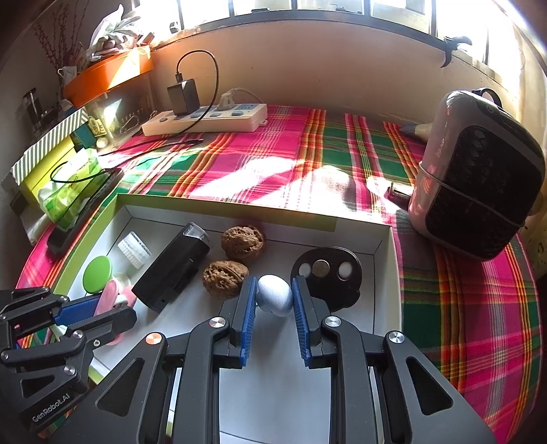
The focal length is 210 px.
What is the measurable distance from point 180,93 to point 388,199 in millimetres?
362

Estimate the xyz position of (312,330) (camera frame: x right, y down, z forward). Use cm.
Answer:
(1.5, 3.9, 7.2)

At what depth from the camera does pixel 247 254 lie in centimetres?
13.2

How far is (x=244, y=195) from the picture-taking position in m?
0.20

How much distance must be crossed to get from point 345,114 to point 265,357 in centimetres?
40.2

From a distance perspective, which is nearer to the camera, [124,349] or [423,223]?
[124,349]

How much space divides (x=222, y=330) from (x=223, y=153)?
0.23 meters

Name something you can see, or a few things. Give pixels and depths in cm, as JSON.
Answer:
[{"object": "dark disc", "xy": [328, 273], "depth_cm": 11.9}]

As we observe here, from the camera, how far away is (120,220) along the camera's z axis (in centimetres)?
17.4

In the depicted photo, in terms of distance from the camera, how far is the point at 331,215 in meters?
0.13

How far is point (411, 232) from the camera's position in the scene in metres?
0.16

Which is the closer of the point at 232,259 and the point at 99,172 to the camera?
the point at 232,259

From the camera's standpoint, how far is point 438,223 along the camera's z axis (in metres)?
0.13

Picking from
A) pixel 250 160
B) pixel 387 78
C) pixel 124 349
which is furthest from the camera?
pixel 387 78

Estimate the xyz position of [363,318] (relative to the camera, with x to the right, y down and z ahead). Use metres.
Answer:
(0.059, 0.058, 0.118)

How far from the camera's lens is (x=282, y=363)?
4.16 inches

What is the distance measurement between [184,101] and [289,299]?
0.37 meters

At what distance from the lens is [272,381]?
9.9cm
